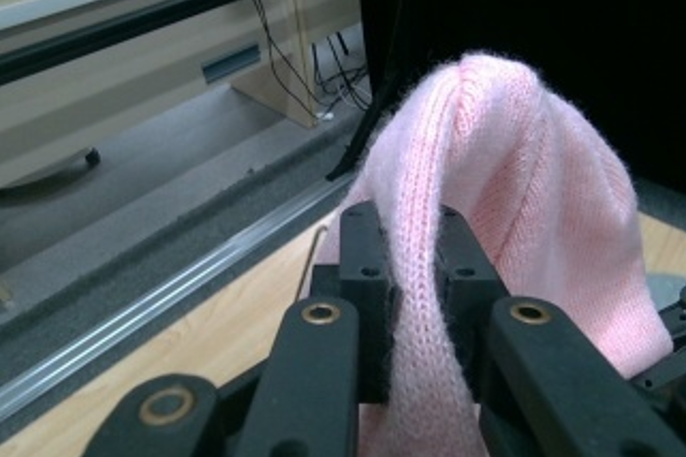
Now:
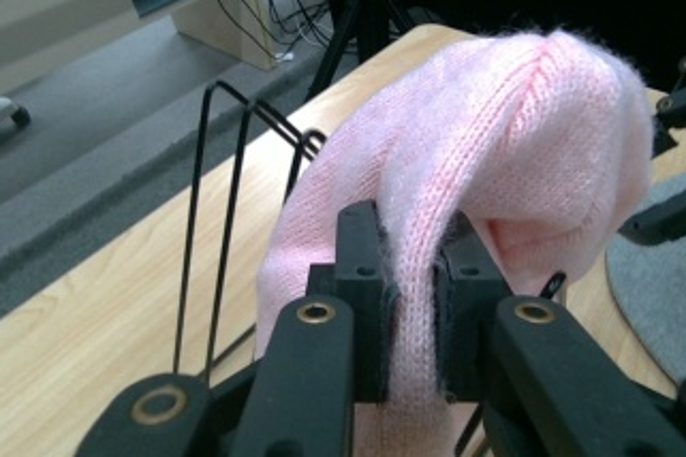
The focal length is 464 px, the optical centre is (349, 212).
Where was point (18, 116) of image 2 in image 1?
[90, 156]
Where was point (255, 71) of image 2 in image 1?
[298, 128]
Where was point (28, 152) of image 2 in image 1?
[97, 189]
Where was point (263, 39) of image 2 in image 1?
[307, 101]
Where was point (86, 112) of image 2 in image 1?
[148, 156]
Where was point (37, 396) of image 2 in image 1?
hidden
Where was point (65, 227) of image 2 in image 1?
[126, 259]
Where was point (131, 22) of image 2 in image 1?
[200, 87]
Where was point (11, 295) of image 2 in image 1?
[79, 317]
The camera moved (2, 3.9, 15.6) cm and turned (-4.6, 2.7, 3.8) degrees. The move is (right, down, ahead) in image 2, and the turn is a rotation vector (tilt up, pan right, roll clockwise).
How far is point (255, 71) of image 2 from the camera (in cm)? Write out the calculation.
Same point in image 1: (298, 128)
Lens distortion: small
With the camera's turn undone = (298, 128) rotated by (4.6, -2.7, -3.8) degrees = (268, 93)
Parallax in y = 93 - 71 = 22 px
Pixels from centre = 93 - 212 = -119 px
Depth = (focal length · move down - pixels from centre · move ahead) / parallax = (464 · 3.9 - (-119) · 15.6) / 22 = (1809.6 - (-1856.4)) / 22 = 3666 / 22 = 166.6 cm
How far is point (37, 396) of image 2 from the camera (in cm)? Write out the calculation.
Same point in image 1: hidden, so can't triangulate
Depth by eye ≈ 29.2 cm
